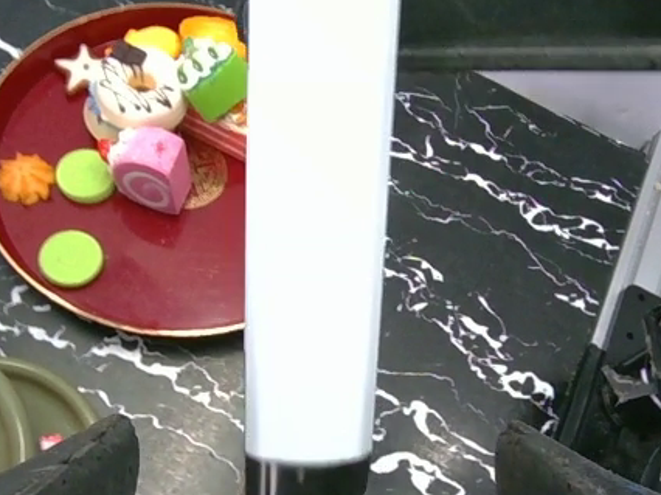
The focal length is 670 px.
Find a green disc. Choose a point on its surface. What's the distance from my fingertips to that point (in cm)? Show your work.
Where the fingertips would meet: at (313, 429), depth ~ 14.9 cm
Green disc: at (70, 256), depth ~ 48.3 cm
Ahead = object depth - fingertip depth = 48.3 - 14.9 = 33.4 cm
Right of the fingertips ~ -18.1 cm
Down from the fingertips ~ -8.5 cm
Distance = sqrt(ahead**2 + right**2 + down**2) = sqrt(33.4**2 + (-18.1)**2 + (-8.5)**2) = 38.9 cm
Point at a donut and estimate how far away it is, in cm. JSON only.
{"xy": [129, 87], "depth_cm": 47.8}
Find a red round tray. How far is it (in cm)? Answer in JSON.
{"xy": [160, 281], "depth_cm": 49.8}
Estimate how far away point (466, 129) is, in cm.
60.5
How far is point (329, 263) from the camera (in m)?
0.10
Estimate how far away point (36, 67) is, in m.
0.53
